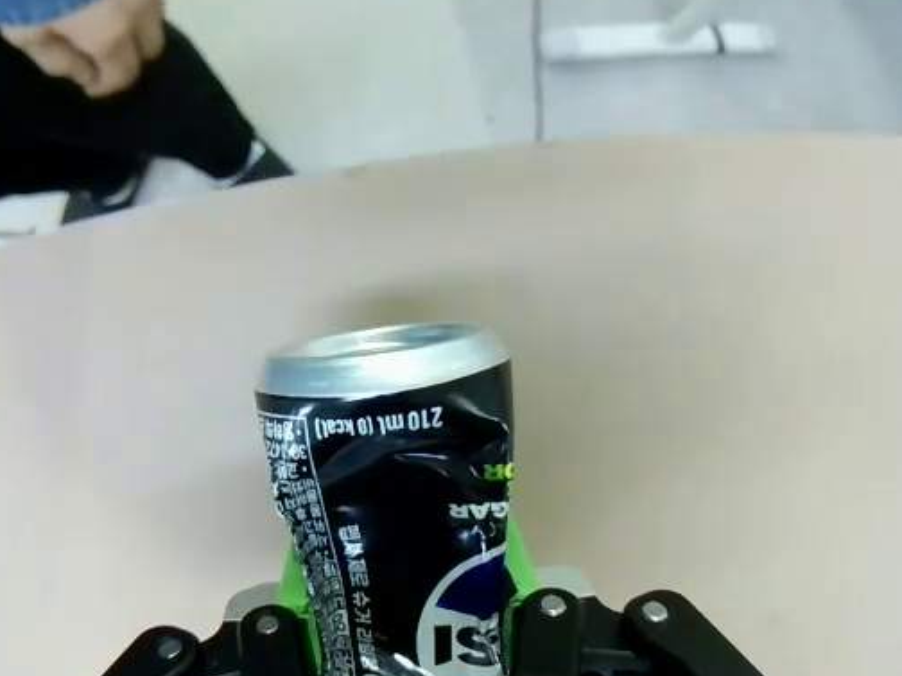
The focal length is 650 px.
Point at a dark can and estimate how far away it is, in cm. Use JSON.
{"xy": [386, 422], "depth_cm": 10.6}
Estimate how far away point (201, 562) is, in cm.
21.2
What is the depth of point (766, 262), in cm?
19.1
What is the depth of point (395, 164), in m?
0.192
